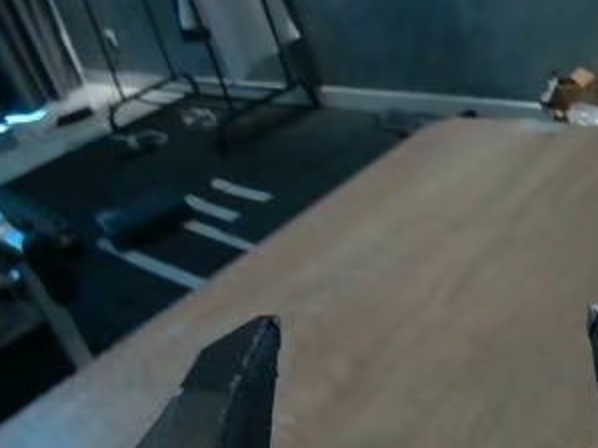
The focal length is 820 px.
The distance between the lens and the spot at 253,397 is 4 inches.
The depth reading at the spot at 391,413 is 18 inches.
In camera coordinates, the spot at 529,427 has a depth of 17 inches.
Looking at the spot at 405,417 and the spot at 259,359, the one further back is the spot at 405,417.
